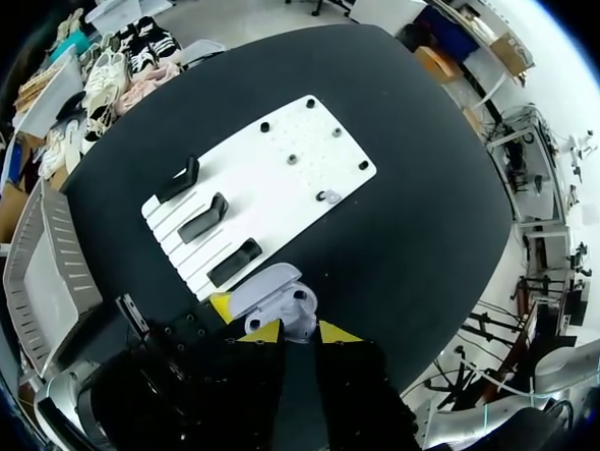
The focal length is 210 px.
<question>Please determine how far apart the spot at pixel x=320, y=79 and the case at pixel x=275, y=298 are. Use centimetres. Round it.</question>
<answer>Looks like 35 cm.</answer>
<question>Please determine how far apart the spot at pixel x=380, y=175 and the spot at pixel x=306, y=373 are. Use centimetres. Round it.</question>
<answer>Looks like 31 cm.</answer>
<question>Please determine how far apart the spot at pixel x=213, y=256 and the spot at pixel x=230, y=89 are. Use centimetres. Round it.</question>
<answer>Looks like 26 cm.</answer>
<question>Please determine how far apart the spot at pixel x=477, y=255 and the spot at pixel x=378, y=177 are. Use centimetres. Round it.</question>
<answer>Looks like 29 cm.</answer>
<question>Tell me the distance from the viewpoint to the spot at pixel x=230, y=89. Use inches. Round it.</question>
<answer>Around 11 in.</answer>
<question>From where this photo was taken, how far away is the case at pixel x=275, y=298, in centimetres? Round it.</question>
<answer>12 cm from the camera.</answer>
